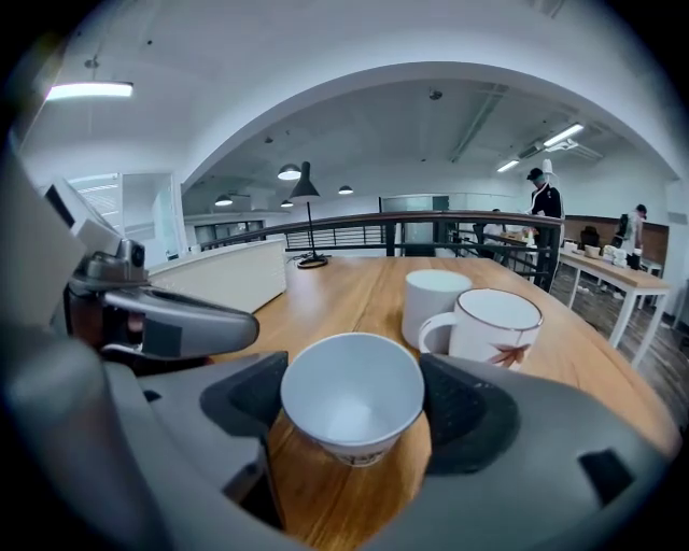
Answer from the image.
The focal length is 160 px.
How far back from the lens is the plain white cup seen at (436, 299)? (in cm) 16
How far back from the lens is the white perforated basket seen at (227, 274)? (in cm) 24
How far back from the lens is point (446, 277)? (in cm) 19
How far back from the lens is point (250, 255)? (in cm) 29
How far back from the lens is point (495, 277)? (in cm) 41
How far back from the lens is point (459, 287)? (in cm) 16
